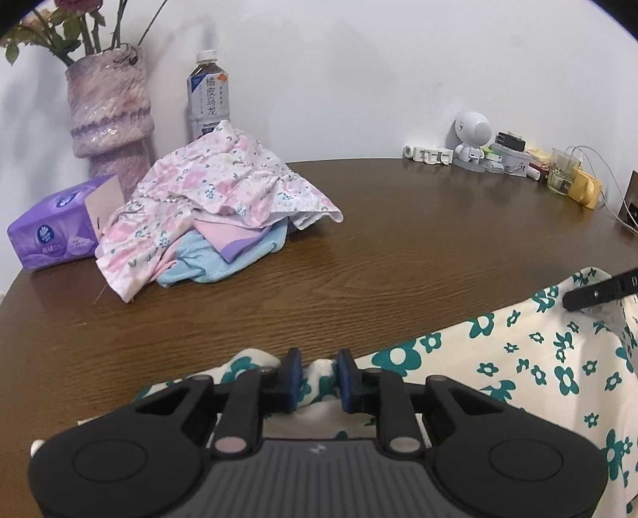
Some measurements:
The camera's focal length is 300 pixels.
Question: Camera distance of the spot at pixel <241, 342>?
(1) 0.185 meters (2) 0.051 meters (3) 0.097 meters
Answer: 1

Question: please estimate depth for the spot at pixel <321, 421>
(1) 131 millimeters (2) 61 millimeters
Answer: 1

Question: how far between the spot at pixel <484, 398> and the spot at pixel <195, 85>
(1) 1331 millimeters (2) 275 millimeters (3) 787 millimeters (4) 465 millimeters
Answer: 4

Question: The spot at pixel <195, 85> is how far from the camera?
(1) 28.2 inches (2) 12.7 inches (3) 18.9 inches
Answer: 2

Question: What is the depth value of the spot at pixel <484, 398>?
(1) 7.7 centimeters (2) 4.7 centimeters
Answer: 1

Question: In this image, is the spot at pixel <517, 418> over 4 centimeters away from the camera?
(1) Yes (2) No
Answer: 1

